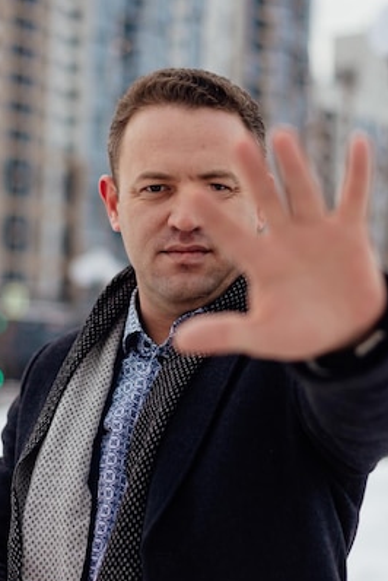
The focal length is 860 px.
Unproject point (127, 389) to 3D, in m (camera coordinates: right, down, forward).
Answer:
(-0.13, 0.19, 1.66)

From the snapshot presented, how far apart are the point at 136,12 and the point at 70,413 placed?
57.0 meters

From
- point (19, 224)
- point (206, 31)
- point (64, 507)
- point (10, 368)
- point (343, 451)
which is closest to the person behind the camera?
point (343, 451)

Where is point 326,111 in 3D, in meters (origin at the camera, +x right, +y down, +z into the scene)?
(11.22, -15.19, 74.33)

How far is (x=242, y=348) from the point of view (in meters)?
1.05

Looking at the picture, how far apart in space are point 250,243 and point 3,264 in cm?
4920

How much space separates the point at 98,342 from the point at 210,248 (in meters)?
0.39

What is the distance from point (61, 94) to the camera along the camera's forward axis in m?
53.1

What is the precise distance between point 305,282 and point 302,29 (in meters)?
70.8

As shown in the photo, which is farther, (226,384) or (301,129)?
(301,129)

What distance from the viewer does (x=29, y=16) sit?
51.6 meters

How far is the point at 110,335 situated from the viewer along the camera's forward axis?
179cm

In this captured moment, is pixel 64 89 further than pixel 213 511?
Yes

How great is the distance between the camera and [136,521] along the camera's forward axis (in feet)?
4.60

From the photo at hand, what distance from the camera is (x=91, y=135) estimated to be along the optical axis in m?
53.7

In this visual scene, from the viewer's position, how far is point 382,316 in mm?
1098

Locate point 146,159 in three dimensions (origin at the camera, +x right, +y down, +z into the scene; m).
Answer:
(-0.09, -0.23, 1.55)

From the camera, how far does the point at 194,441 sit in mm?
1387

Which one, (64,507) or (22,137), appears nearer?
(64,507)

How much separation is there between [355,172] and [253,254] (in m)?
0.15

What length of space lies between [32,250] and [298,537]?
50.3 metres

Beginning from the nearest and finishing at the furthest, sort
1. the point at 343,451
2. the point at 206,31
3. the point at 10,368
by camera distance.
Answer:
the point at 343,451
the point at 10,368
the point at 206,31

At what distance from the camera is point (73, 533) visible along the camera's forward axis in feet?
4.97
